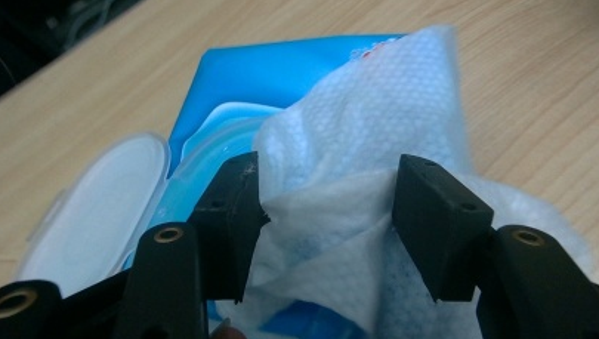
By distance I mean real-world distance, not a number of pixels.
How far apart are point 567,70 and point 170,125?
0.252 meters

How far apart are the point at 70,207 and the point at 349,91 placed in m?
0.212

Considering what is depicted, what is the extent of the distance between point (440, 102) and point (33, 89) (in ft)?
1.228

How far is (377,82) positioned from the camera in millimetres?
118

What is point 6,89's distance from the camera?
3.183 feet

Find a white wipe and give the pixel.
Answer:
[355,176]

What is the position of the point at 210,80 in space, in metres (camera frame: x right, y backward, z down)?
(-0.041, -0.148, -0.041)

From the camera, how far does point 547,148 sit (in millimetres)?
159

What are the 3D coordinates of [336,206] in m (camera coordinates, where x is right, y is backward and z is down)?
(0.011, -0.099, 0.011)

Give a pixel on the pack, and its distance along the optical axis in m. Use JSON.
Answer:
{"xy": [281, 73], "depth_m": 0.141}

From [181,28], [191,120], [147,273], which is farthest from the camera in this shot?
[181,28]

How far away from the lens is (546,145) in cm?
16.0

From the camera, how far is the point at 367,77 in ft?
0.392

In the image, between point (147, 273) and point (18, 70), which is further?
point (18, 70)

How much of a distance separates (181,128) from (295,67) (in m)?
0.056

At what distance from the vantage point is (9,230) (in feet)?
0.764

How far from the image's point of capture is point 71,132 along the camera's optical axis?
0.871ft

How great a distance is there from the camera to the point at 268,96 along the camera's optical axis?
5.34 inches

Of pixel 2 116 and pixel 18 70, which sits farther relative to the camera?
pixel 18 70
